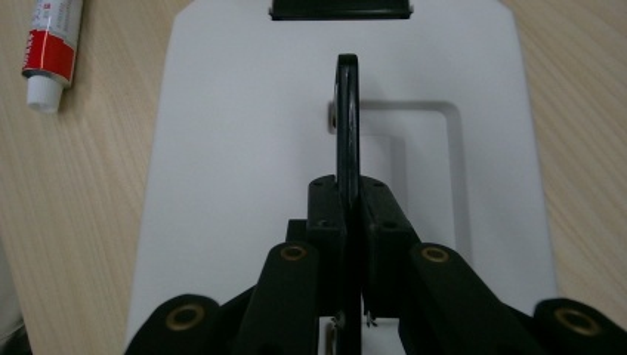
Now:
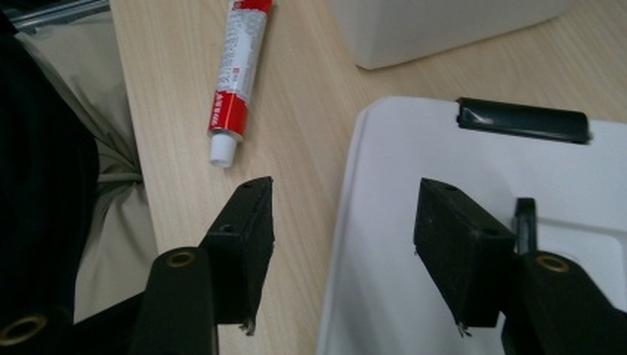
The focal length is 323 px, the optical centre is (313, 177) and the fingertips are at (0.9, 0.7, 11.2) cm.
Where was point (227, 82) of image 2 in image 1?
[37, 20]
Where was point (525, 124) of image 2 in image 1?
[344, 4]
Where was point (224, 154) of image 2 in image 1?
[43, 97]
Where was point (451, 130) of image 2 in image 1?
[265, 26]
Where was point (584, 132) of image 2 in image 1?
[405, 5]
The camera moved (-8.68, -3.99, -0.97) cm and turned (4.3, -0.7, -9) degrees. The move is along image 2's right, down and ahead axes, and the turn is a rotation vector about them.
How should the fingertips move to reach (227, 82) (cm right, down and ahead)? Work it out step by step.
Match in image 1: (37, 20)
Lens distortion: small
Corrected for the turn = (37, 20) rotated by (-4.3, 0.7, 9) degrees = (78, 12)
Parallax in x = 78 - 227 = -149 px
Pixels from centre = 78 - 313 = -235 px
Depth = (focal length · move right - pixels from centre · move ahead) / parallax = (323 · (-8.68) - (-235) · (-0.97)) / (-149) = (-2803.64 - 227.95) / (-149) = -3031.59 / (-149) = 20.3 cm
Right of the camera = (x - centre x) · depth / focal length = (227 - 313) · 20.3 / 323 = -5.4 cm
Down from the camera = (y - centre y) · depth / focal length = (82 - 177) · 20.3 / 323 = -6.0 cm
Offset = (right, down, depth) - fingertips = (-5.4, -6.0, 20.3) - (0.9, 0.7, 11.2) = (-6.3, -6.7, 9.1) cm
Between the fingers? no
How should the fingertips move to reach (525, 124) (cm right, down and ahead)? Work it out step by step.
Match in image 1: (344, 4)
Lens distortion: small
Corrected for the turn = (344, 4) rotated by (-4.3, 0.7, 9) degrees = (371, 41)
Parallax in x = 371 - 525 = -154 px
Pixels from centre = 371 - 313 = 58 px
Depth = (focal length · move right - pixels from centre · move ahead) / parallax = (323 · (-8.68) - 58 · (-0.97)) / (-154) = (-2803.64 - (-56.26)) / (-154) = -2747.38 / (-154) = 17.8 cm
Right of the camera = (x - centre x) · depth / focal length = (525 - 313) · 17.8 / 323 = 11.7 cm
Down from the camera = (y - centre y) · depth / focal length = (124 - 177) · 17.8 / 323 = -2.9 cm
Offset = (right, down, depth) - fingertips = (11.7, -2.9, 17.8) - (0.9, 0.7, 11.2) = (10.8, -3.6, 6.6) cm
Between the fingers? no
